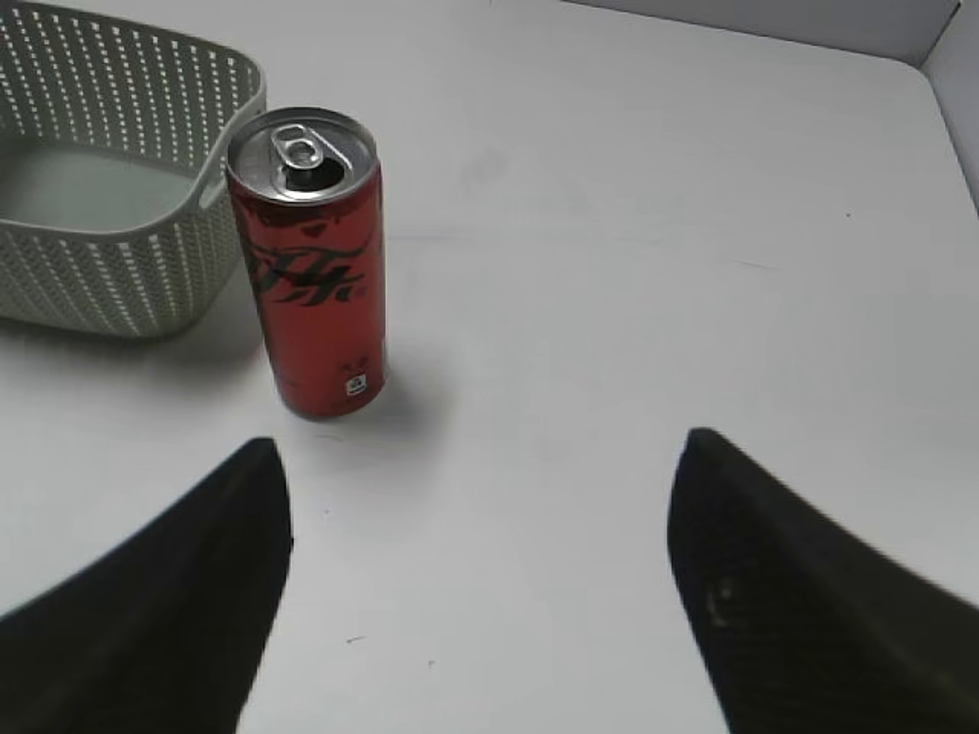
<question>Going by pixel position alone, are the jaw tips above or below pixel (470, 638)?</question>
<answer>above</answer>
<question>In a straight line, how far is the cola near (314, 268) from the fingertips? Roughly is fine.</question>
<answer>176 millimetres</answer>
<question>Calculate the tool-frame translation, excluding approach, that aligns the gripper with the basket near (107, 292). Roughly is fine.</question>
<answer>162 millimetres to the left / 46 millimetres down</answer>
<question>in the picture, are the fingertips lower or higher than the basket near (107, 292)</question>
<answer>lower</answer>
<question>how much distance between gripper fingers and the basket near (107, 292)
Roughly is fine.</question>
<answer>274 millimetres</answer>
